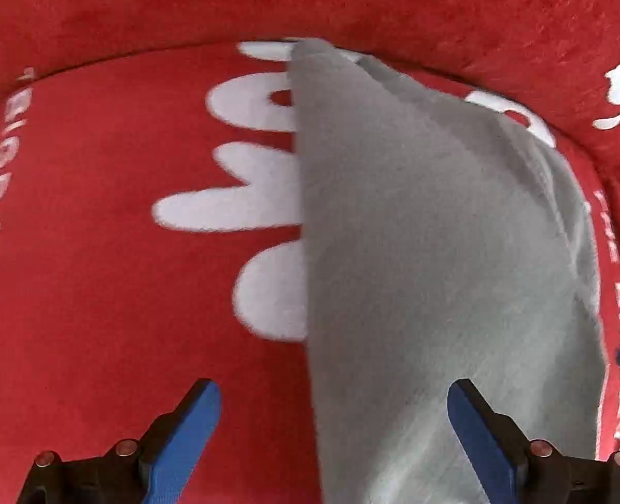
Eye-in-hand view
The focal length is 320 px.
<question>Based on this photo, what's the distance between the surface at x=223, y=116 and the surface at x=516, y=305? Answer in cm.</question>
<answer>Best guess: 21.0 cm.</answer>
<question>What's the camera depth reading for the surface at x=516, y=305? Answer in cm.</question>
<answer>The camera is 13.6 cm from the surface at x=516, y=305.</answer>
<question>Compute the depth of the grey garment at x=434, y=278 in camera coordinates. Answer in cm.</question>
<answer>The camera is 13.6 cm from the grey garment at x=434, y=278.</answer>
<question>Find the depth of the red seat cushion at x=97, y=303. Answer in cm.</question>
<answer>15.7 cm or so.</answer>
<question>How far away does the surface at x=358, y=94 sit from the point where this was shot? Answer in cm.</question>
<answer>16.9 cm, roughly.</answer>
<question>I'd like to know the distance between the red seat cushion at x=97, y=303 and the surface at x=467, y=129. Answer in cm.</question>
<answer>I get 25.1 cm.</answer>
<question>Which object lies further away from the lens, the surface at x=379, y=462 or the surface at x=346, y=279?</question>
<answer>The surface at x=346, y=279 is deeper.</answer>
<question>Where along the depth axis is the surface at x=467, y=129, counting from the camera? Answer in cm.</question>
<answer>It's roughly 17.9 cm from the lens.</answer>
